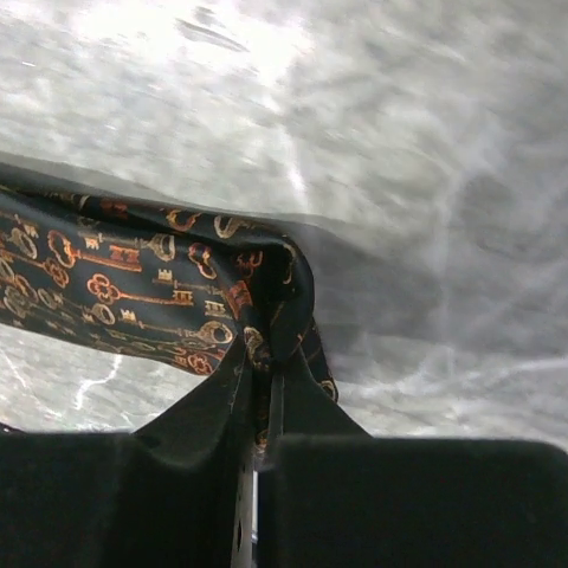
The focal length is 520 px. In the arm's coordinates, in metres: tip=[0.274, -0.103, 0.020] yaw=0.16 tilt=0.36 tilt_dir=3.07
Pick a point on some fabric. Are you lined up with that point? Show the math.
Fabric: at (152, 281)
Going straight down, the gripper lands at: (284, 314)
Offset right in the picture ≈ -0.040 m
Offset up in the picture ≈ 0.009 m
Picture right, in the arm's axes = (cos(yaw), sin(yaw)) = (cos(0.16), sin(0.16)) = (0.987, 0.159)
Picture up, in the arm's axes = (-sin(yaw), cos(yaw)) = (-0.159, 0.987)
Move = offset right × picture right + offset up × picture up = -0.040 × (0.987, 0.159) + 0.009 × (-0.159, 0.987) = (-0.041, 0.003) m
Goal = tip + move = (0.274, -0.103) + (-0.041, 0.003) = (0.233, -0.100) m
Distance to move = √((-0.041)² + 0.003²) = 0.041 m
Lined up (within 0.02 m)? 0.041 ≥ 0.02, so no
